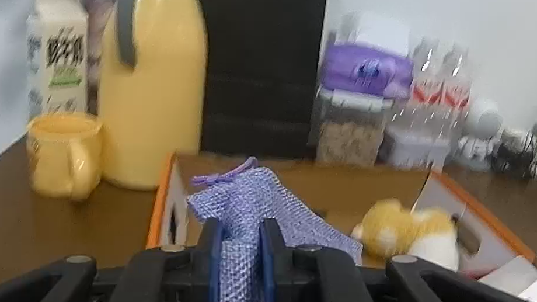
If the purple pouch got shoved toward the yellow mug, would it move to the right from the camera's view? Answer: no
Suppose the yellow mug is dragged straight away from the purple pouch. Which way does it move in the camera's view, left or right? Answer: left
